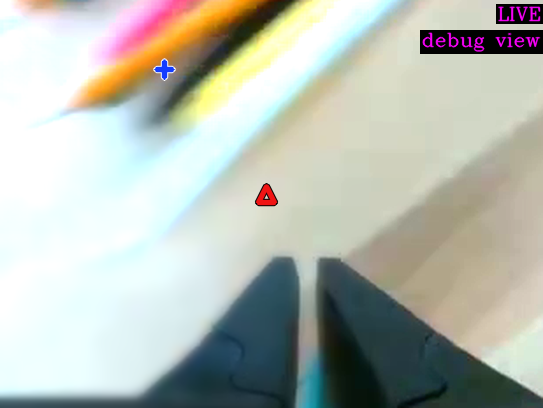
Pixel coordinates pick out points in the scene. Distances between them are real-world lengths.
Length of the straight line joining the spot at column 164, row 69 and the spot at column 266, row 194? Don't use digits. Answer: Fifty-three millimetres.
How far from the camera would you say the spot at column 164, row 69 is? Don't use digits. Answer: One hundred eighty-two millimetres.
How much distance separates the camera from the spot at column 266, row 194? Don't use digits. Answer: One hundred seventy-seven millimetres.
